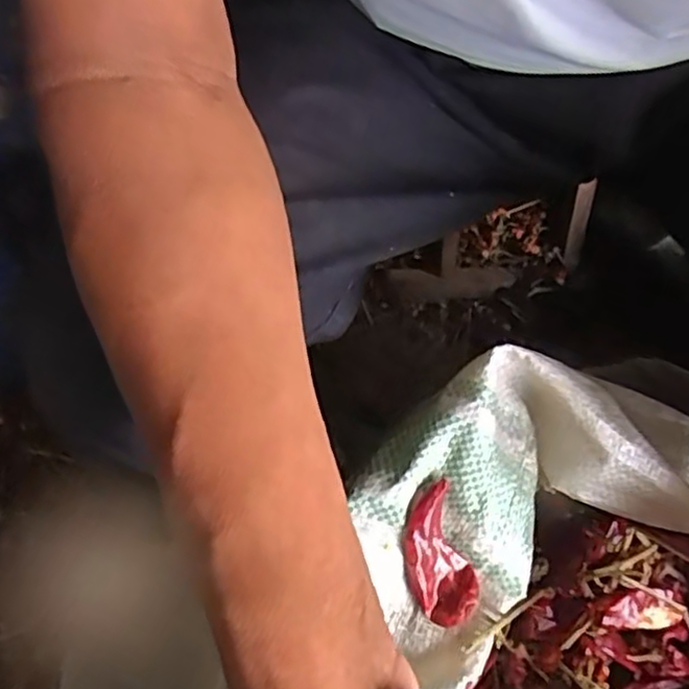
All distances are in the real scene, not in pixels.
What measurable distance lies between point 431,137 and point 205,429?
0.264 metres

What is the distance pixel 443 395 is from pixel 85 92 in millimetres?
228

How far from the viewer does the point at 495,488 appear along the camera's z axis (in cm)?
36.5

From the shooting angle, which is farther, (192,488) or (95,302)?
(95,302)

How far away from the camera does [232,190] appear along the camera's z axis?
254 mm

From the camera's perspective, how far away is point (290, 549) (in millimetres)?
203

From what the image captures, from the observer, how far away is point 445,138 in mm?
416

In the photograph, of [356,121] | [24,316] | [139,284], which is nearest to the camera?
[139,284]

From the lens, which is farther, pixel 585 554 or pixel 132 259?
pixel 585 554

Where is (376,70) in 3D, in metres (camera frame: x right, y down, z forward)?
(0.017, -0.149, 0.379)

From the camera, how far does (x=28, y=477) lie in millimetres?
713

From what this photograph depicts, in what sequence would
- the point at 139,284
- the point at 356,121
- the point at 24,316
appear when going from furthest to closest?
the point at 356,121, the point at 24,316, the point at 139,284

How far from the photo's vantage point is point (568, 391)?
0.363 meters

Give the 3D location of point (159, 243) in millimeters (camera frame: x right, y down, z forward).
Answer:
(-63, -34, 234)

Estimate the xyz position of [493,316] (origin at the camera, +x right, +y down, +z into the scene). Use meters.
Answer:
(0.171, -0.032, 0.800)

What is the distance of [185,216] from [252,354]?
5.3 cm

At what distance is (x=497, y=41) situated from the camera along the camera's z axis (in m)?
0.318

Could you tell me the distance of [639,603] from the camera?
1.362ft

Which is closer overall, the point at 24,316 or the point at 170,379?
the point at 170,379

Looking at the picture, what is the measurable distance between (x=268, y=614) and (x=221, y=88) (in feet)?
0.644

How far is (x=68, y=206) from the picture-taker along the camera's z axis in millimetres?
244

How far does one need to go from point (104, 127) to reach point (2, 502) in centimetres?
57.8

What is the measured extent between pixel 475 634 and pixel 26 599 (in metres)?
0.499
